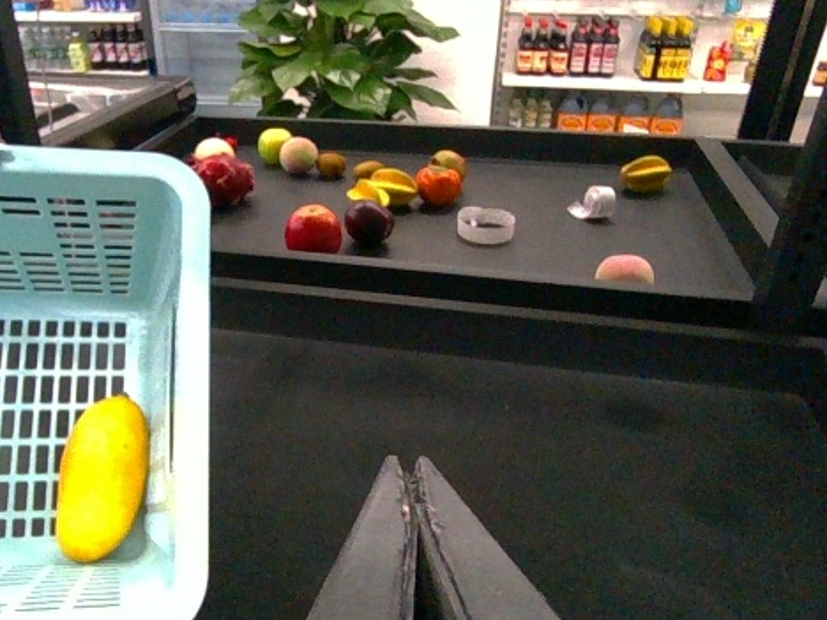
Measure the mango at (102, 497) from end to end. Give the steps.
Physical size ≈ 11.9 cm
Edge pixels: (99, 559), (107, 397)
Size in the image = √((107 - 99)² + (559 - 397)²) = 162 px
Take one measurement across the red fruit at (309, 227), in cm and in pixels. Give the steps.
Physical size ≈ 8.8 cm
Edge pixels: (285, 227), (340, 227)
Size in the image = 340 - 285 = 55 px
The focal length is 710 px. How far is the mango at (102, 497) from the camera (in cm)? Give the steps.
Depth = focal length · physical size / size in the image = 710 · 11.9 / 162 = 52.2 cm
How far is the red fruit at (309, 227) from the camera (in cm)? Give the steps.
Depth = focal length · physical size / size in the image = 710 · 8.8 / 55 = 113.6 cm
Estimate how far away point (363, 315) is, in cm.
89.1
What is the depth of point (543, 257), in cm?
112.7
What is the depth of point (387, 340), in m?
0.898
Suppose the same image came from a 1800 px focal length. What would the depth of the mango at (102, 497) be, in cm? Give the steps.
Depth = focal length · physical size / size in the image = 1800 · 11.9 / 162 = 132.2 cm
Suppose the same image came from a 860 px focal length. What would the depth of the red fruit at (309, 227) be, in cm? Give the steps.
Depth = focal length · physical size / size in the image = 860 · 8.8 / 55 = 137.6 cm
